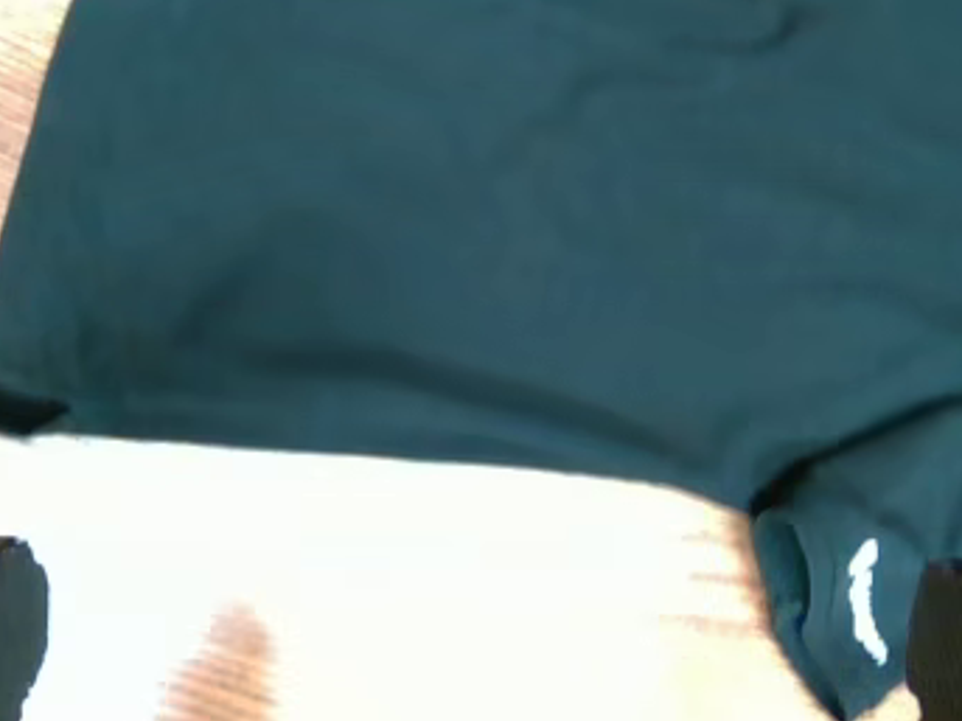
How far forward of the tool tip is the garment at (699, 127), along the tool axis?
13.0 inches
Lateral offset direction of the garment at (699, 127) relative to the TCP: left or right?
Right
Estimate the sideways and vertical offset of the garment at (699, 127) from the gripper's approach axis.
Right: 3.9 inches; down: 2.1 inches
